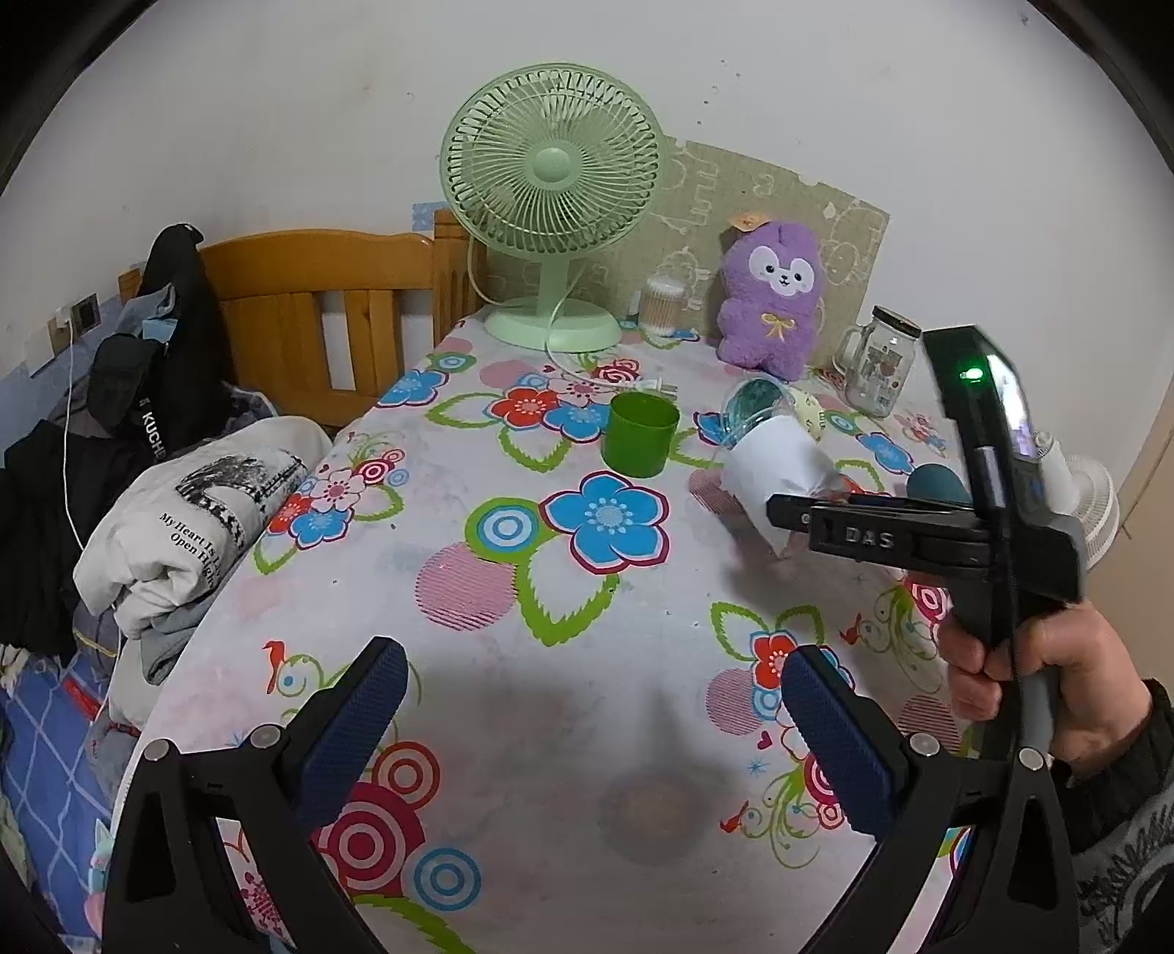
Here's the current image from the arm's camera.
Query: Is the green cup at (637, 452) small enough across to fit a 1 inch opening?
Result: No
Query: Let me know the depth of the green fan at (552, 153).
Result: 31.2 centimetres
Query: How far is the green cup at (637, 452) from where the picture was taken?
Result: 32.3 centimetres
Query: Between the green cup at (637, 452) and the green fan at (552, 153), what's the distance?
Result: 28.9 centimetres
